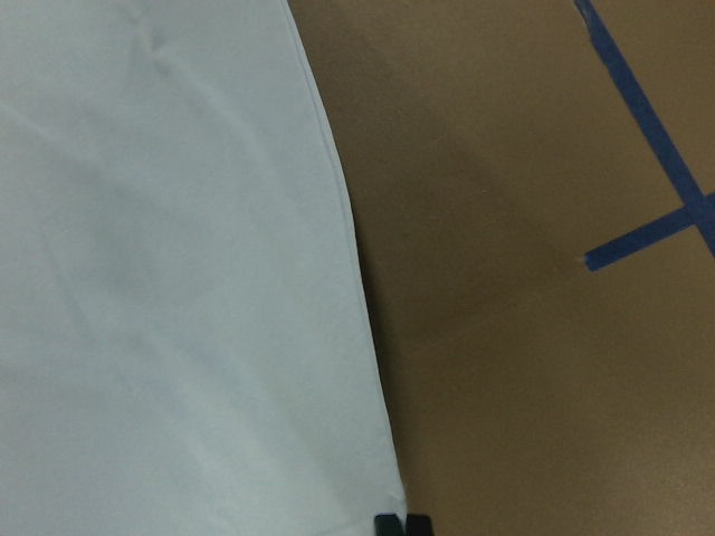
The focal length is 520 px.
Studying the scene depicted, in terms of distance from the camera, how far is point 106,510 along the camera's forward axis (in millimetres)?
289

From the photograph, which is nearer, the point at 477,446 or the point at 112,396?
the point at 477,446

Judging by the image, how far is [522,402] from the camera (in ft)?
0.85

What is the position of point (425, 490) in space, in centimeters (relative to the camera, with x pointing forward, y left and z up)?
(26.4, -3.4, -11.5)

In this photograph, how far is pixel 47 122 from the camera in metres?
0.31

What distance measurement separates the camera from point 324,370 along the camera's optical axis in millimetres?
269

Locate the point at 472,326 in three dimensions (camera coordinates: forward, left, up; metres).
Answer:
(0.266, -0.058, -0.031)

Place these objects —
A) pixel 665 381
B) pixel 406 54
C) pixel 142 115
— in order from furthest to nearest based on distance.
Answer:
pixel 142 115, pixel 406 54, pixel 665 381

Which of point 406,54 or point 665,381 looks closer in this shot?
point 665,381

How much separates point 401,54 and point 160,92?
143mm

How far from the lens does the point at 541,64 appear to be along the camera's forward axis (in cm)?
27.1

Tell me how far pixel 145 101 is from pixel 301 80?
95 mm

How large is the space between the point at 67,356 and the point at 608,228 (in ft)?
1.00

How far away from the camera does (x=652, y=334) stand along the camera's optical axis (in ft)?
0.83

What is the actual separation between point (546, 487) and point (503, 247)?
121 mm

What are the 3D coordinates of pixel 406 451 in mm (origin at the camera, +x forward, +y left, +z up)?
(266, -24, -96)

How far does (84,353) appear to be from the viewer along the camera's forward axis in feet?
0.98

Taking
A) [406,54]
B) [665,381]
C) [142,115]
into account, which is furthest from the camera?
[142,115]

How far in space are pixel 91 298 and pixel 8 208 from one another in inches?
3.20

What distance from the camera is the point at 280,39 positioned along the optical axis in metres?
0.29

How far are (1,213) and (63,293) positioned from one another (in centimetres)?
6.7

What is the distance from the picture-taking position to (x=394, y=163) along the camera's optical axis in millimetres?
279

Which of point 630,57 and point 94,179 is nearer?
point 630,57
